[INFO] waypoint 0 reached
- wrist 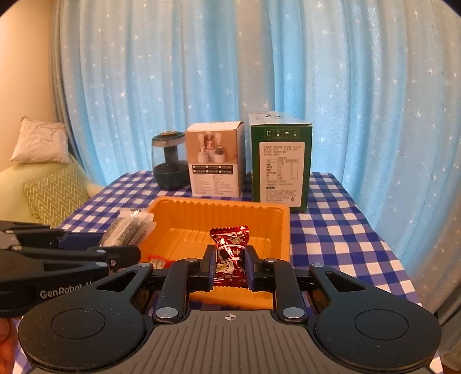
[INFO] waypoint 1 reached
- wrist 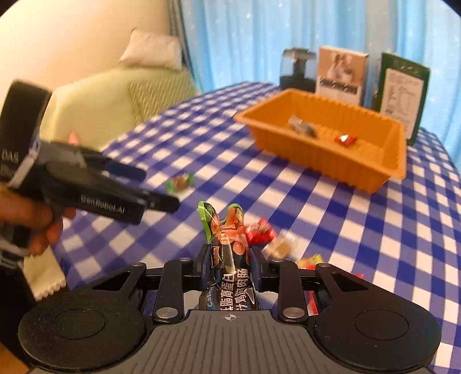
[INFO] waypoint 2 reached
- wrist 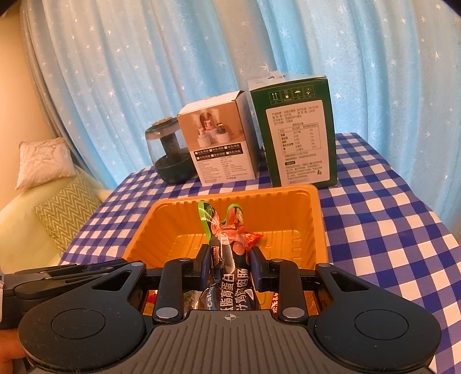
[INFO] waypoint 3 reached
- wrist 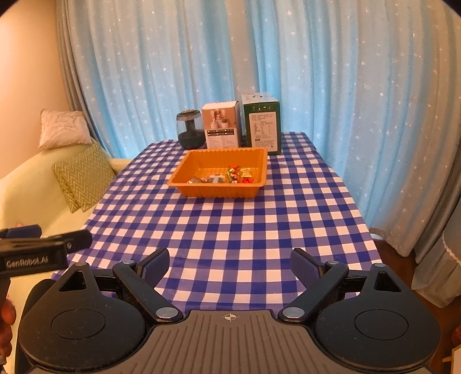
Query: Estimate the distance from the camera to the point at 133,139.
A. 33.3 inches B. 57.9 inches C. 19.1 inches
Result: B
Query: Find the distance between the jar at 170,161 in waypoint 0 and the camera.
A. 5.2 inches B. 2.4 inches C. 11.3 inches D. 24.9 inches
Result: D
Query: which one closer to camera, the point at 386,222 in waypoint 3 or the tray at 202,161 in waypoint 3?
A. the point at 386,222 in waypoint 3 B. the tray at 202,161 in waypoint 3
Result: B
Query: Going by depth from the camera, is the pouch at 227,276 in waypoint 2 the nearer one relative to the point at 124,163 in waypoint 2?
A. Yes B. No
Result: A
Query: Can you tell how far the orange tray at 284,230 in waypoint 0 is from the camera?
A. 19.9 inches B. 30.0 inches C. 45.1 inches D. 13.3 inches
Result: D
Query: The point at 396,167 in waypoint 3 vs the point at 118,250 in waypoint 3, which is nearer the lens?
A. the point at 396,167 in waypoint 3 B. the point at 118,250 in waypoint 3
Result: B
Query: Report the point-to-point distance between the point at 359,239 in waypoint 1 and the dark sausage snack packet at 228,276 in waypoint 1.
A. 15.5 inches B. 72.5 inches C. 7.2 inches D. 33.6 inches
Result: C
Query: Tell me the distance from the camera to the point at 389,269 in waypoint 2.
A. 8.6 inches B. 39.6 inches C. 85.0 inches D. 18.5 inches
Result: A
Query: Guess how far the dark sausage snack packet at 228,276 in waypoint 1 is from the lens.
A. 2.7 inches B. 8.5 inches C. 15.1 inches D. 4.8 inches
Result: D
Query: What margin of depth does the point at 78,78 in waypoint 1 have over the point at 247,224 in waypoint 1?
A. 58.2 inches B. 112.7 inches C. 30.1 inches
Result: C
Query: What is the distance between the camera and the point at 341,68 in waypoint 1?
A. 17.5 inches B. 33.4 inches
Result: A
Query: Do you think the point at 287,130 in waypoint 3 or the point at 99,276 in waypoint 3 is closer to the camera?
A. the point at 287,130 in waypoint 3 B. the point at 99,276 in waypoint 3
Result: B
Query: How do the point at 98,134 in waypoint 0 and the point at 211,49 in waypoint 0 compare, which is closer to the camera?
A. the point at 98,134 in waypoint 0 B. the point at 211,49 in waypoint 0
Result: B
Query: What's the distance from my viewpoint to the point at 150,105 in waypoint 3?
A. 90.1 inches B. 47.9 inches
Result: B
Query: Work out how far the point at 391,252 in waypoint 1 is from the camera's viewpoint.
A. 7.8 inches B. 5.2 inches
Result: A
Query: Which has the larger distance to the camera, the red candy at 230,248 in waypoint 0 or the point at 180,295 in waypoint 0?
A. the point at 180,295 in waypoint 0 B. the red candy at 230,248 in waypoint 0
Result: B
